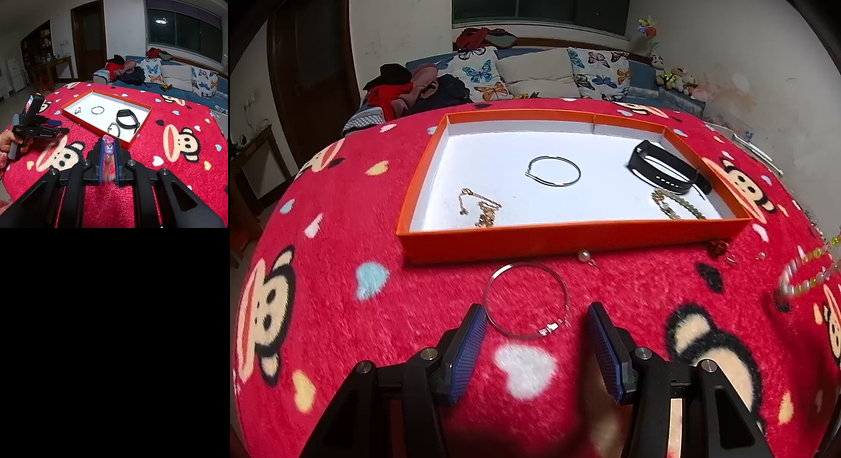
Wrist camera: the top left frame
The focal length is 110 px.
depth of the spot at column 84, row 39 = 85 in
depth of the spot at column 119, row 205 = 6 in
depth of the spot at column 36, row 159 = 9 in
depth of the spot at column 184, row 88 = 55 in
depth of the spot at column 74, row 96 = 21 in
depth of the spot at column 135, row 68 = 61 in
